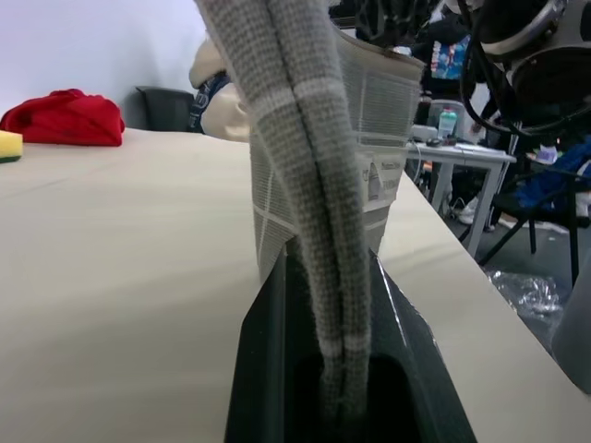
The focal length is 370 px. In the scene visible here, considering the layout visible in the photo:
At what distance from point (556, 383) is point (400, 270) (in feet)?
0.373

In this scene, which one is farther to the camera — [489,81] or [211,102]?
[211,102]

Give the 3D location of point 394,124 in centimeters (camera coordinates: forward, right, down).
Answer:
(15.5, 4.3, -4.3)

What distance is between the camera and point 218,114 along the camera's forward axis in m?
0.865

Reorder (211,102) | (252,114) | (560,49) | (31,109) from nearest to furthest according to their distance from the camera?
(252,114), (560,49), (31,109), (211,102)

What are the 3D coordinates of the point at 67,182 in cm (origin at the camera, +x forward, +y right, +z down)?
(36.5, -22.8, -4.2)

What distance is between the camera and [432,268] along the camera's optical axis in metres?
0.280

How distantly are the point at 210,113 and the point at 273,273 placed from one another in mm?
869

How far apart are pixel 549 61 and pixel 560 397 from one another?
0.245 meters

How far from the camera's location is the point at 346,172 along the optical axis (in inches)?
2.35

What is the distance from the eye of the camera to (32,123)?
519mm

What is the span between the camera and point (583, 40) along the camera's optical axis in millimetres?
263

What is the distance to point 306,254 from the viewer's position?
6.2cm

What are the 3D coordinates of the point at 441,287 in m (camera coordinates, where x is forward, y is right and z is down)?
(0.253, 0.103, 0.044)

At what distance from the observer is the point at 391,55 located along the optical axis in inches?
5.39

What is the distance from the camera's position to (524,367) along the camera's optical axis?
18.0cm

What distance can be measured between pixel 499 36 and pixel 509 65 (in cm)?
2.7

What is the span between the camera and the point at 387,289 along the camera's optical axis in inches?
2.82

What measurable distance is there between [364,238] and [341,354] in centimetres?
2.0

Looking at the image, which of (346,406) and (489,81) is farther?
(489,81)

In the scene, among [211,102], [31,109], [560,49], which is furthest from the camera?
[211,102]

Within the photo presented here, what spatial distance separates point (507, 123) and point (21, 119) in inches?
24.22

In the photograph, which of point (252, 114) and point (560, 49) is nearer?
point (252, 114)
